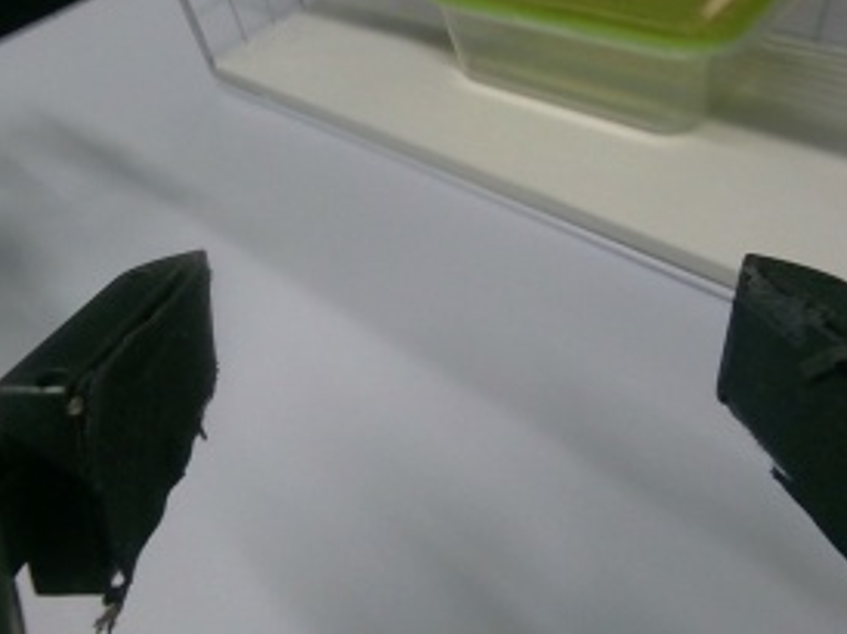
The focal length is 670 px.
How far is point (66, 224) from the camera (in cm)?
34.4
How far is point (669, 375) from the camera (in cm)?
22.5
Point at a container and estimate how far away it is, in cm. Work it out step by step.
Location: (595, 38)
Endpoints: (438, 3), (758, 32)
Size in the image = √((758 - 438)² + (32 - 3)²) = 321 px
Actual size ≈ 13.5 cm
Depth = focal length × actual size / size in the image = 670 × 13.5 / 321 = 28.2 cm
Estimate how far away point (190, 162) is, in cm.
36.4
